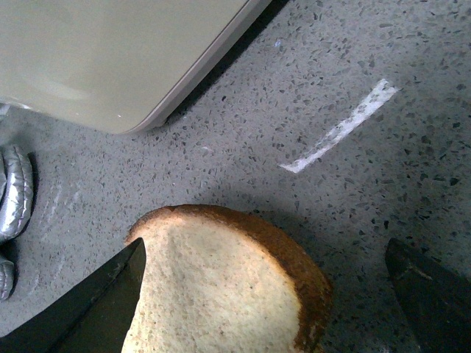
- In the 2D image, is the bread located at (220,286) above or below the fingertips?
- The bread located at (220,286) appears below the fingertips in the 2D image.
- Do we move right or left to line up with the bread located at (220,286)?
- Going by the photo, left.
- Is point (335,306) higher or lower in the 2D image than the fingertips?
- Point (335,306) is lower in the 2D image.
